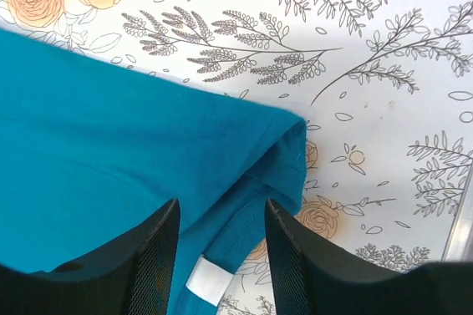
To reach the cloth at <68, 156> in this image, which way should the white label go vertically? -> up
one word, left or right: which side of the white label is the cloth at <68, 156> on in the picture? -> left
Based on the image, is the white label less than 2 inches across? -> yes
